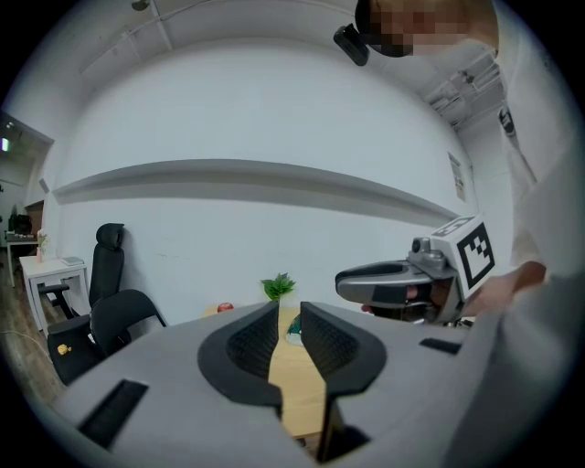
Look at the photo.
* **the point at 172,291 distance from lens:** 644 millimetres
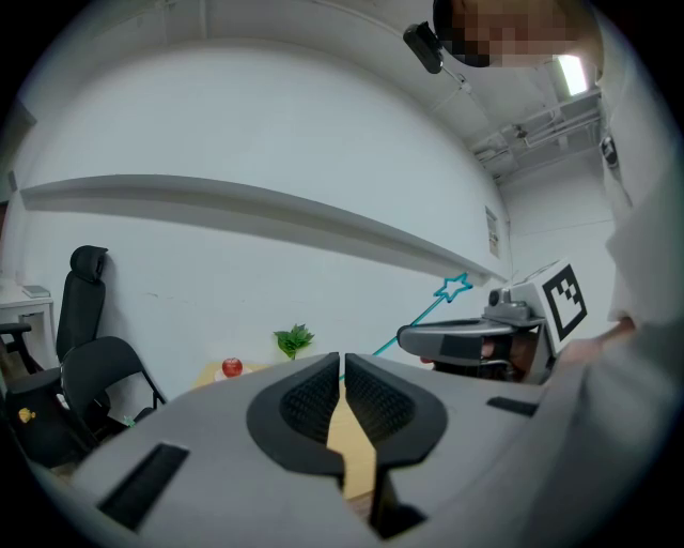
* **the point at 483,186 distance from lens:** 1527 millimetres
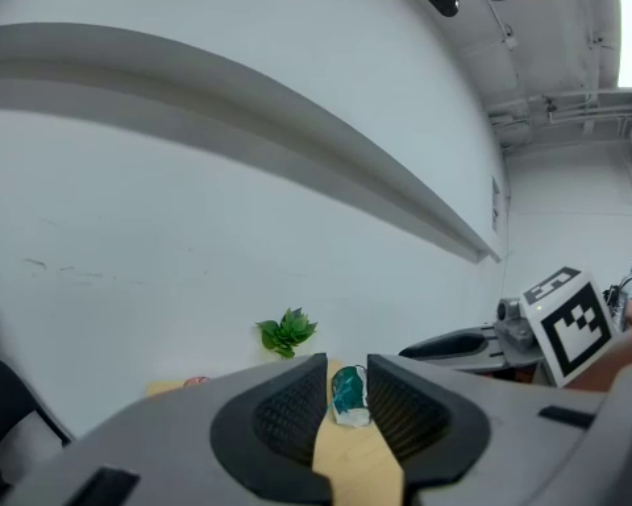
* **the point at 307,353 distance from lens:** 662 millimetres
